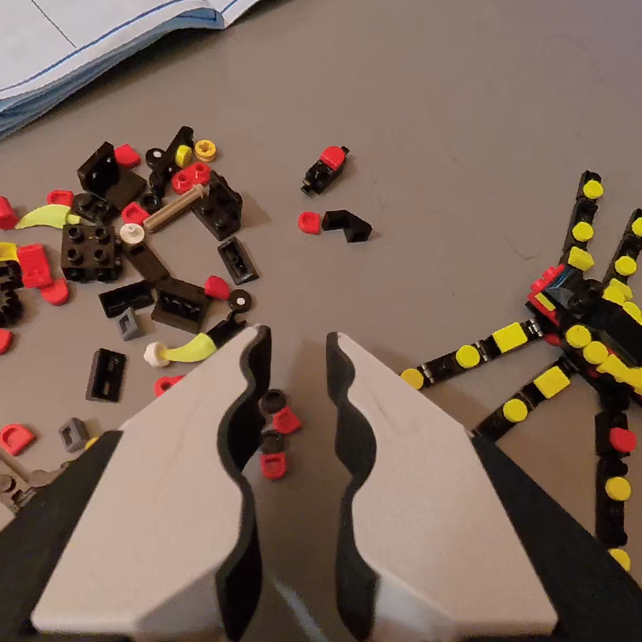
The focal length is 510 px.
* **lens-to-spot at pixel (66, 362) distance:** 6.2 in
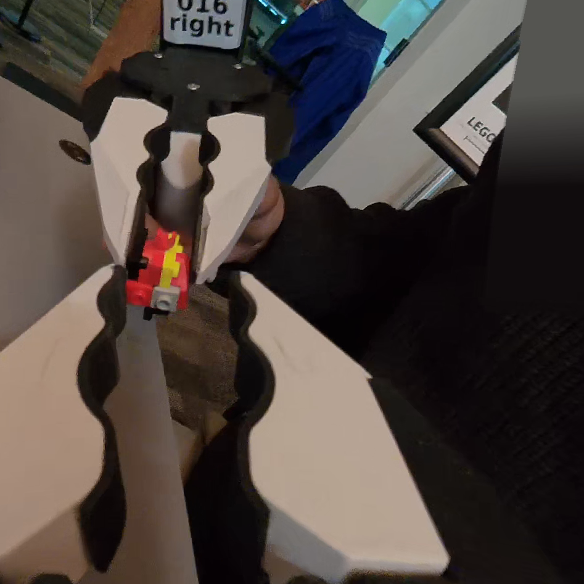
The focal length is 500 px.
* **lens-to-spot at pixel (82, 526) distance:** 2.4 in
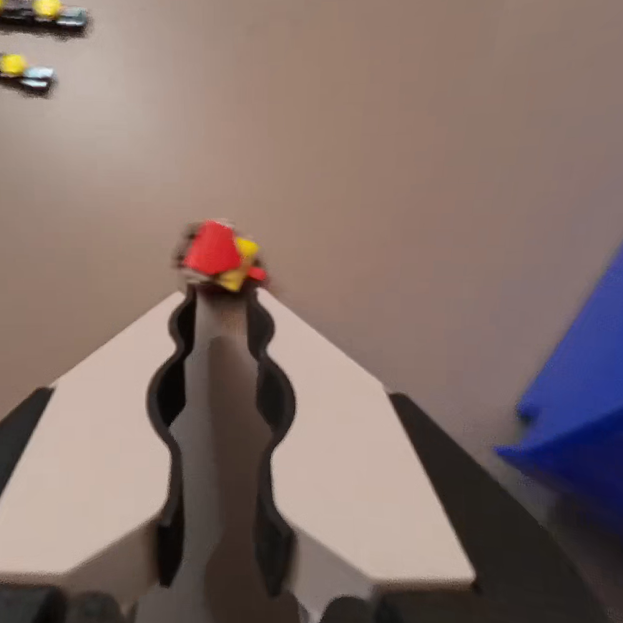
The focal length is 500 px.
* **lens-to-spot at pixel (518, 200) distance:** 6.9 in
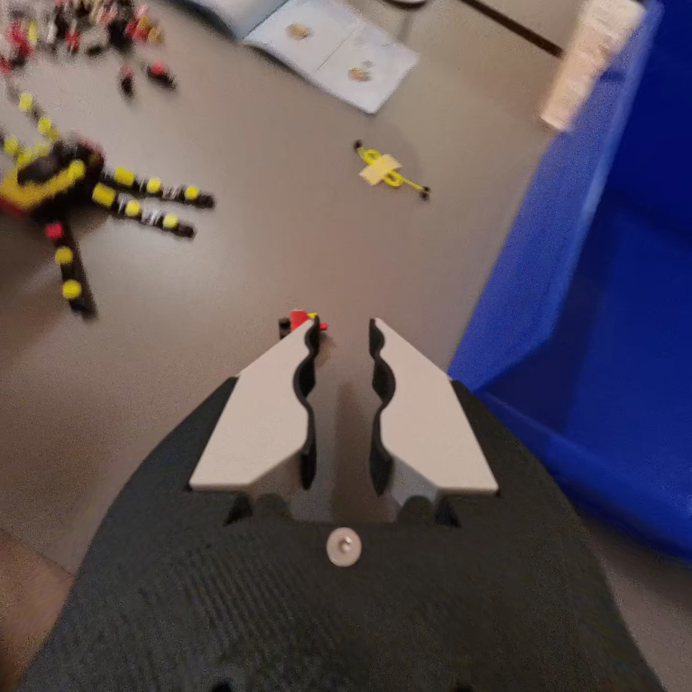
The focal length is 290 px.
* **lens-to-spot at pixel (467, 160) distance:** 10.0 in
